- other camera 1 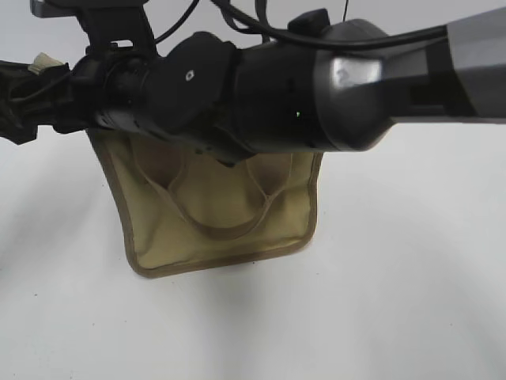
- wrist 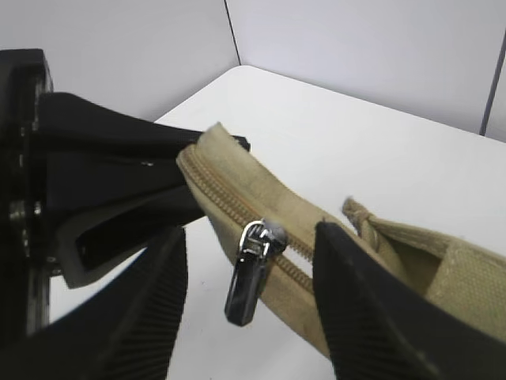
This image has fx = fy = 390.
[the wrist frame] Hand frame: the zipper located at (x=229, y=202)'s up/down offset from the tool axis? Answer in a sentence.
In the tool frame, the up-or-down offset from the tool line to the zipper located at (x=229, y=202) is 1.3 cm up.

